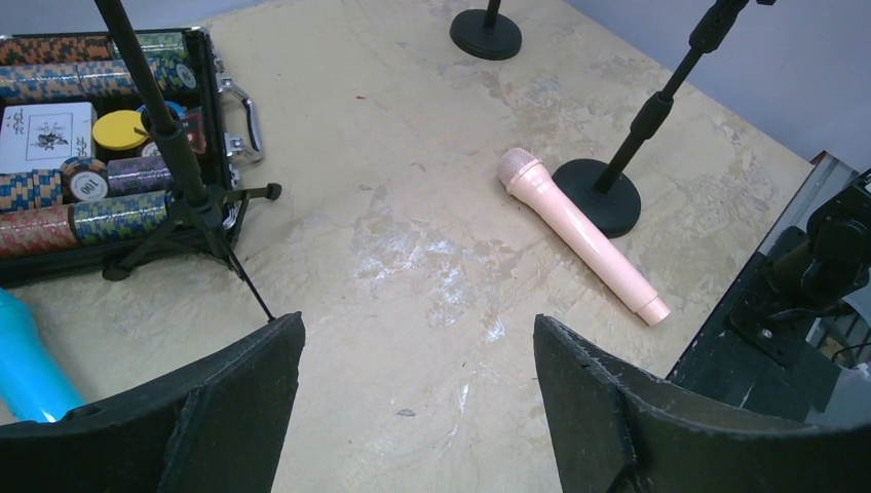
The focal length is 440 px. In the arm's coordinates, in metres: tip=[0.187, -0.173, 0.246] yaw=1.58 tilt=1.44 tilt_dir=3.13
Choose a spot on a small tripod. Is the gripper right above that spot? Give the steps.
Small tripod: at (197, 202)
Spot straight below the gripper: (384, 450)
Offset right in the picture ~ -0.151 m
Offset up in the picture ~ 0.144 m
Picture right, in the arm's axes = (cos(yaw), sin(yaw)) = (cos(1.58), sin(1.58)) = (-0.009, 1.000)
Picture up, in the arm's axes = (-sin(yaw), cos(yaw)) = (-1.000, -0.009)
Move = offset right * picture right + offset up * picture up = -0.151 * (-0.009, 1.000) + 0.144 * (-1.000, -0.009) = (-0.143, -0.152) m
New position = tip + move = (0.187, -0.173) + (-0.143, -0.152) = (0.044, -0.325) m
Length of the move = sqrt((-0.143)**2 + (-0.152)**2) = 0.209 m
Lined up (within 0.02 m)? 0.209 >= 0.02, so no
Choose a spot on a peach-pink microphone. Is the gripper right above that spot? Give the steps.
Peach-pink microphone: at (524, 175)
Spot straight below the gripper: (384, 450)
Offset right in the picture ~ 0.127 m
Offset up in the picture ~ 0.266 m
Picture right, in the arm's axes = (cos(yaw), sin(yaw)) = (cos(1.58), sin(1.58)) = (-0.009, 1.000)
Picture up, in the arm's axes = (-sin(yaw), cos(yaw)) = (-1.000, -0.009)
Move = offset right * picture right + offset up * picture up = 0.127 * (-0.009, 1.000) + 0.266 * (-1.000, -0.009) = (-0.267, 0.125) m
New position = tip + move = (0.187, -0.173) + (-0.267, 0.125) = (-0.080, -0.048) m
Length of the move = sqrt((-0.267)**2 + 0.125**2) = 0.295 m
Lined up (within 0.02 m)? 0.295 >= 0.02, so no
